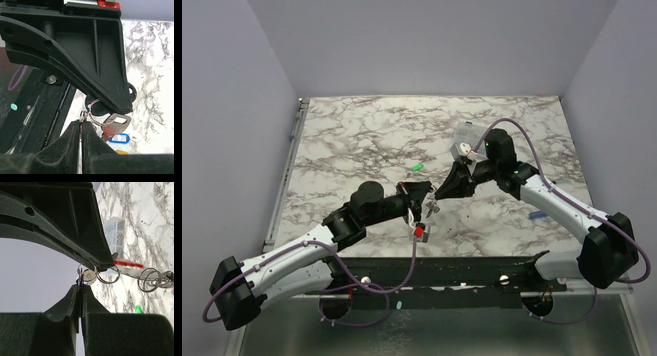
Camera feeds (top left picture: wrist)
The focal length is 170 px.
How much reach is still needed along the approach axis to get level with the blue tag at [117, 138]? about 9.6 centimeters
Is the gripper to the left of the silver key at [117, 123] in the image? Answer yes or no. yes
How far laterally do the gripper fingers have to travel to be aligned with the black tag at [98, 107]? right 1.4 centimeters
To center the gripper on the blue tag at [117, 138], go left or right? right
